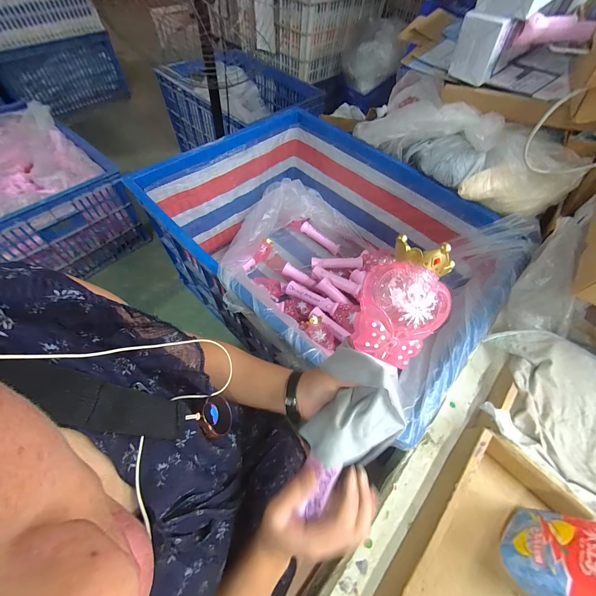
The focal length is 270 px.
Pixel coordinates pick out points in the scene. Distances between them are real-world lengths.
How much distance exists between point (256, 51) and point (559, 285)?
2099 millimetres

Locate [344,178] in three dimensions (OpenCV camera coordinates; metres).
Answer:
(0.166, -0.421, 0.941)

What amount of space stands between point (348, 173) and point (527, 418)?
2.687 feet

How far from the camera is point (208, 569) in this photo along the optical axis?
0.780 ft

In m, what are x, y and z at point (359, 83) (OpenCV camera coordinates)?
(0.395, -1.372, 1.698)

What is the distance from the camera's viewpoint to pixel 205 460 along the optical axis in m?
0.270

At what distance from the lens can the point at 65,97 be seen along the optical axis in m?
1.868

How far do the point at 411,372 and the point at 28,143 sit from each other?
5.952 ft

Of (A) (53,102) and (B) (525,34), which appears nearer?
(B) (525,34)

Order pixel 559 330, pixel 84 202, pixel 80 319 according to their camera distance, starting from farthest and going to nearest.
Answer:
pixel 84 202 > pixel 559 330 > pixel 80 319

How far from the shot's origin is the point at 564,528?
0.303 meters

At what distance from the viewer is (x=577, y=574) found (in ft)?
0.854

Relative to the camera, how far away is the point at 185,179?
2.430 feet

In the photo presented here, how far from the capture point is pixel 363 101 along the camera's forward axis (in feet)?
5.719

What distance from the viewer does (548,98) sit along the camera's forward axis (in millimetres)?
556

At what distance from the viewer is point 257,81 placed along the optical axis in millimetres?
1745

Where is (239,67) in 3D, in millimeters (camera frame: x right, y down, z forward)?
(-371, -1467, 1692)

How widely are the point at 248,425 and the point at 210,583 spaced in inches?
6.95

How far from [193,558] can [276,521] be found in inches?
2.95

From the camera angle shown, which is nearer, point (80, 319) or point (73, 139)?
point (80, 319)

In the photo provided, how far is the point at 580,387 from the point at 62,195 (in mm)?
1616

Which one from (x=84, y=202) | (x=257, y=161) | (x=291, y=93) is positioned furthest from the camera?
(x=291, y=93)

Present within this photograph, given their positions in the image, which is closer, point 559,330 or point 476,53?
point 559,330
